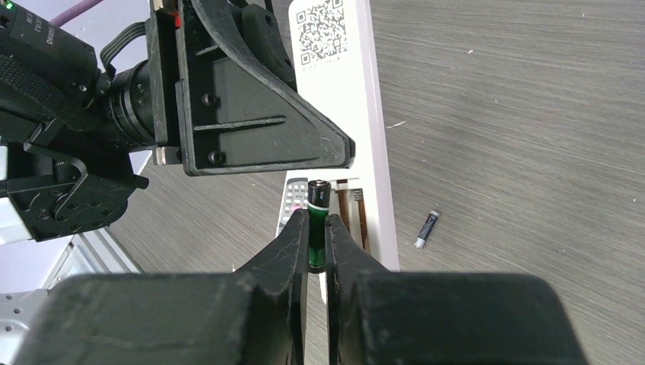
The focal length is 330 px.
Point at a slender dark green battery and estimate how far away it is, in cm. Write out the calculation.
Pixel: (319, 186)
Endpoints: (319, 180), (319, 272)
Size in pixels = 272 − 180 = 92 px
Actual size ≈ 3.8 cm
Distance = focal length × actual size ÷ size in pixels = 330 × 3.8 ÷ 92 = 13.6 cm
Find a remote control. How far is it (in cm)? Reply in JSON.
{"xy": [294, 195], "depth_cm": 42.4}
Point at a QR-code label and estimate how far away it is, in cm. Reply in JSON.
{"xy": [321, 19], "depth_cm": 14.9}
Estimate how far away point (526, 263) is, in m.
0.302
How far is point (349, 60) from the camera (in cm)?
14.4
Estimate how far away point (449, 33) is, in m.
0.416
